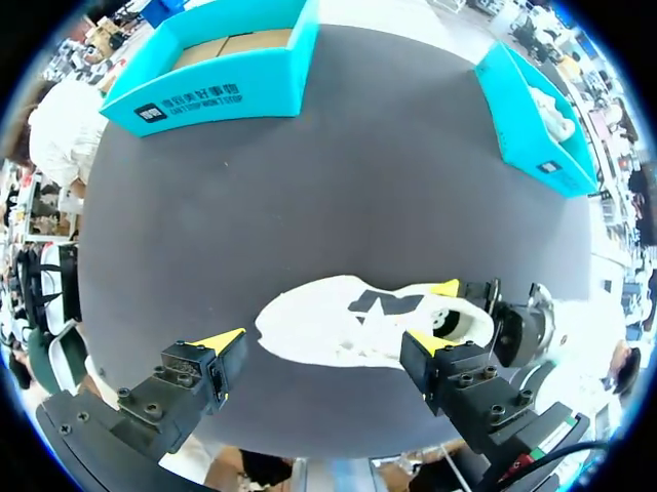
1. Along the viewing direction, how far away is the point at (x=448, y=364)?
~6.5 cm
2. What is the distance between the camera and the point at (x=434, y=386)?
~6.8 cm
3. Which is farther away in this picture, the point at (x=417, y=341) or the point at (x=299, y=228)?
the point at (x=299, y=228)
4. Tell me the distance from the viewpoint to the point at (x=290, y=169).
~29.5 cm
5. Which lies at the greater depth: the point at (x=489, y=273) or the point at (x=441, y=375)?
the point at (x=489, y=273)
